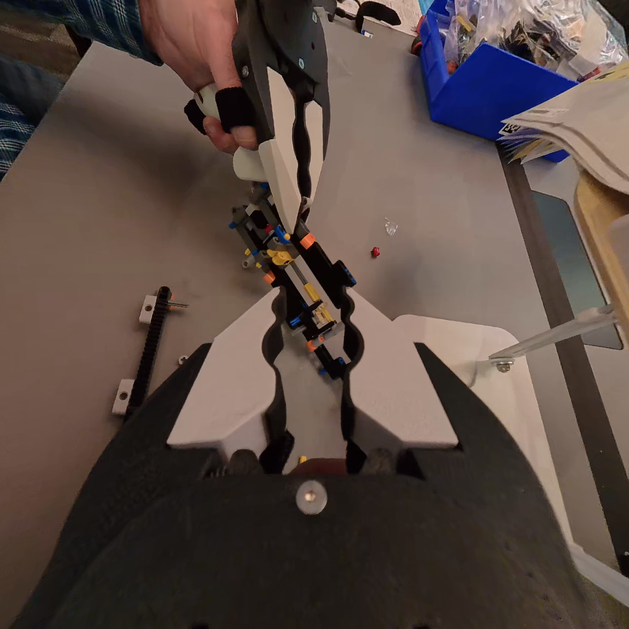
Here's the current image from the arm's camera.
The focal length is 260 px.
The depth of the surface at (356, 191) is 325 mm.
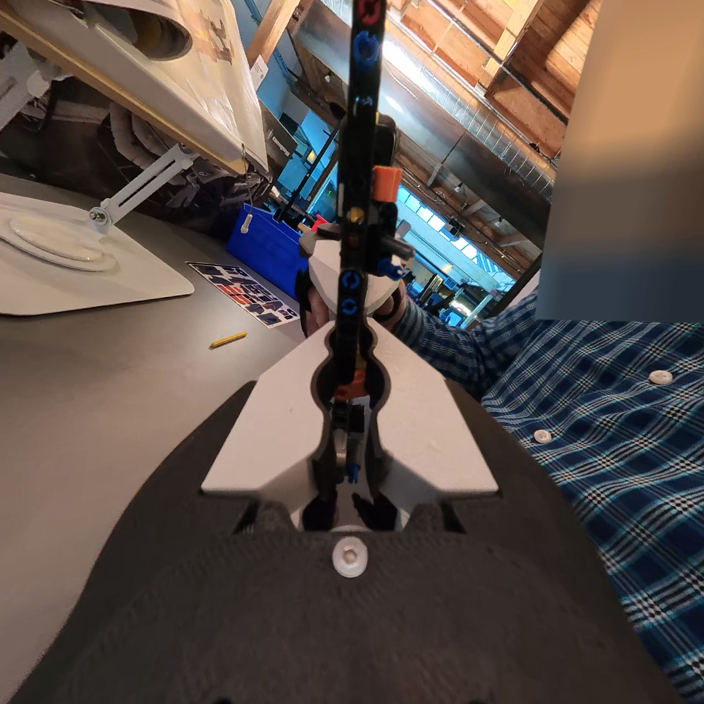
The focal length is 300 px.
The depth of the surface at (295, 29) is 3809 mm.
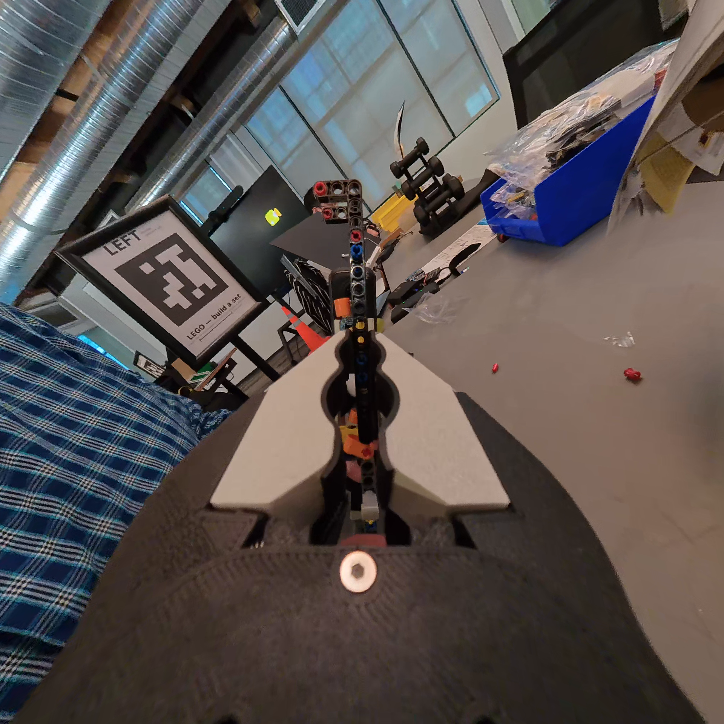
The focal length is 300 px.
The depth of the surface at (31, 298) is 4251 mm.
